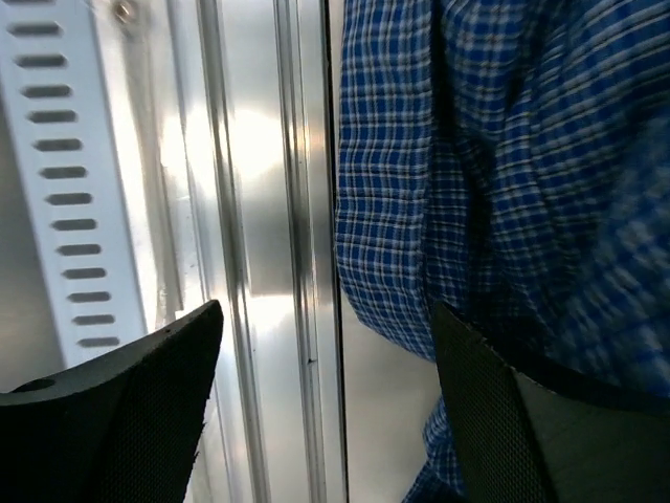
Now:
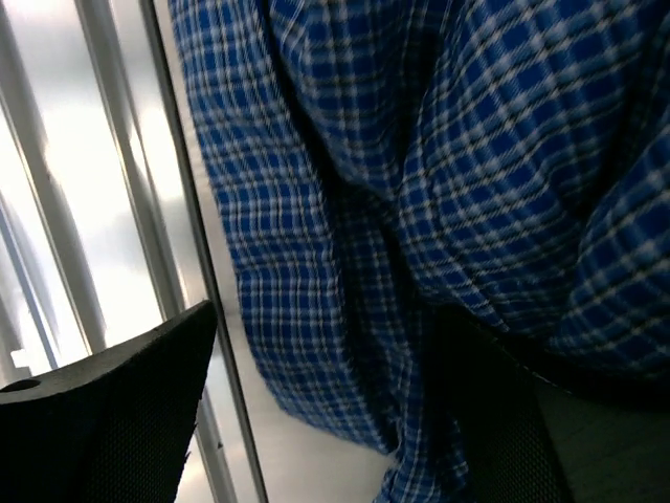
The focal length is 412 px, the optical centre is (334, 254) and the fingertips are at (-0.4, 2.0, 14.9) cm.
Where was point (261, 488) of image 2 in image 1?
[341, 404]
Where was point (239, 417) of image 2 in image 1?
[335, 326]
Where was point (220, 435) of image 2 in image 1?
[316, 348]
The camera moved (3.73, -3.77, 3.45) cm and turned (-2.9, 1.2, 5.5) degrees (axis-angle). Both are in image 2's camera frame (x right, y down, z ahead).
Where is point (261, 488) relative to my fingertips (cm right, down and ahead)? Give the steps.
Same point in image 1: (341, 404)
Lens distortion: small
With the camera's turn undone = (341, 404) rotated by (2.9, -1.2, -5.5) degrees = (345, 380)
Shift in y = 380 − 488 = -108 px
Pixels from centre = 380 − 254 = 126 px
Depth = (focal length × move down − pixels from centre × move ahead) / shift = (412 × (-3.77) − 126 × 3.45) / (-108) = (-1553.24 − 434.7) / (-108) = -1987.94 / (-108) = 18.4 cm
Right of the camera = (x − centre x) × depth / focal length = (261 − 334) × 18.4 / 412 = -3.3 cm
Down from the camera = (y − centre y) × depth / focal length = (488 − 254) × 18.4 / 412 = 10.5 cm
Offset = (right, down, depth) − fingertips = (-3.3, 10.5, 18.4) − (-0.4, 2.0, 14.9) = (-2.9, 8.5, 3.5) cm
Would closing now pinch that exact spot? no
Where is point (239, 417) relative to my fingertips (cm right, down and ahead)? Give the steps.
Same point in image 1: (335, 326)
Lens distortion: small
With the camera's turn undone = (335, 326) rotated by (2.9, -1.2, -5.5) degrees = (332, 305)
Shift in y = 305 − 417 = -112 px
Pixels from centre = 305 − 254 = 51 px
Depth = (focal length × move down − pixels from centre × move ahead) / shift = (412 × (-3.77) − 51 × 3.45) / (-112) = (-1553.24 − 175.95) / (-112) = -1729.19 / (-112) = 15.4 cm
Right of the camera = (x − centre x) × depth / focal length = (239 − 334) × 15.4 / 412 = -3.6 cm
Down from the camera = (y − centre y) × depth / focal length = (417 − 254) × 15.4 / 412 = 6.1 cm
Offset = (right, down, depth) − fingertips = (-3.6, 6.1, 15.4) − (-0.4, 2.0, 14.9) = (-3.2, 4.1, 0.5) cm
Would closing now pinch that exact spot? no
